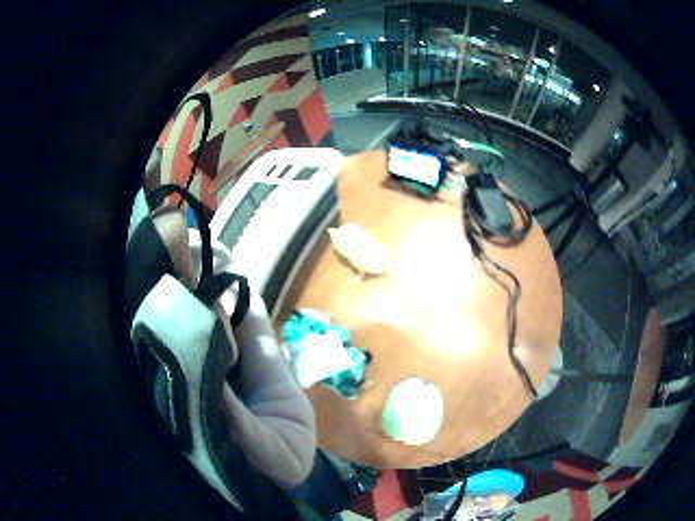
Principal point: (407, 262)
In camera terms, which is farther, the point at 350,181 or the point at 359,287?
the point at 350,181

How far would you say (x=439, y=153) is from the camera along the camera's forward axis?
28.7 cm

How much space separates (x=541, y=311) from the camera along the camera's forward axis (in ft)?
0.874

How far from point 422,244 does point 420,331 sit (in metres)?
0.158

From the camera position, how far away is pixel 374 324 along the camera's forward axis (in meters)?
0.282

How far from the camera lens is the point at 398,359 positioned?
25.3cm

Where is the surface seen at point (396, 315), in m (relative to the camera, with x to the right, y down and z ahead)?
(-0.018, 0.087, 0.285)

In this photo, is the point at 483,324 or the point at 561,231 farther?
the point at 561,231

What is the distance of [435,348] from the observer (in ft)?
0.841

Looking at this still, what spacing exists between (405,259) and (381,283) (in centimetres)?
6.1

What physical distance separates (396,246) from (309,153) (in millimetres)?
254

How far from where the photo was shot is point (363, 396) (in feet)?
0.756

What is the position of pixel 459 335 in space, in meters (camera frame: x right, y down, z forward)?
(0.082, 0.116, 0.261)

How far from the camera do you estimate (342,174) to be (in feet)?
1.506

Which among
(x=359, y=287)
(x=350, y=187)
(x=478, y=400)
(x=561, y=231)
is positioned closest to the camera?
(x=478, y=400)

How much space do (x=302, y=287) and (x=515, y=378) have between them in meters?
0.433

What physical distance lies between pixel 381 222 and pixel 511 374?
0.382m

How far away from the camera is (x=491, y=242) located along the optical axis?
34.2 cm

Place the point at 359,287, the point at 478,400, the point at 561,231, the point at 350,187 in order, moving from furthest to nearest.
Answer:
1. the point at 561,231
2. the point at 350,187
3. the point at 359,287
4. the point at 478,400

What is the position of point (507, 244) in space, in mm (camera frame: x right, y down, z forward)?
(208, -39, 334)

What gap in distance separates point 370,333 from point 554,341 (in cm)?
34.8

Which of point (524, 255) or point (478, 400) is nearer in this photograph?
point (478, 400)

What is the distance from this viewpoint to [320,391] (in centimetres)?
23.8
